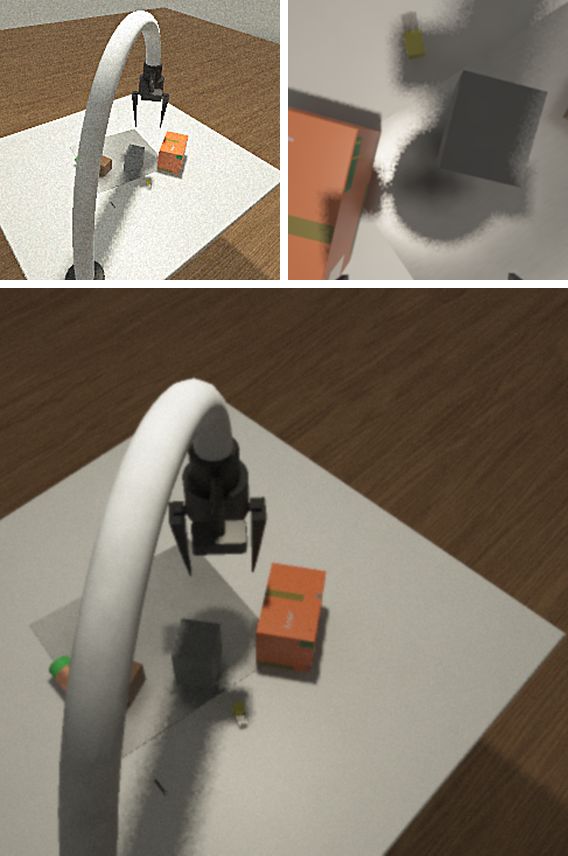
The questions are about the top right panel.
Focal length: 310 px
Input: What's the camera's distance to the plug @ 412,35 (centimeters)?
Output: 25.8cm
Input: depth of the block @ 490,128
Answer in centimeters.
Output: 19.3cm
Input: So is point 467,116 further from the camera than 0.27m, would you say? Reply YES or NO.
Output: NO
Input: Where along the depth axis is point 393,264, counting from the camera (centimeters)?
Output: 27.1cm
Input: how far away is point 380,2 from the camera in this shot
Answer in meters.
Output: 0.271m
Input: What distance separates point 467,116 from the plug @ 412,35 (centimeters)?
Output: 10.0cm
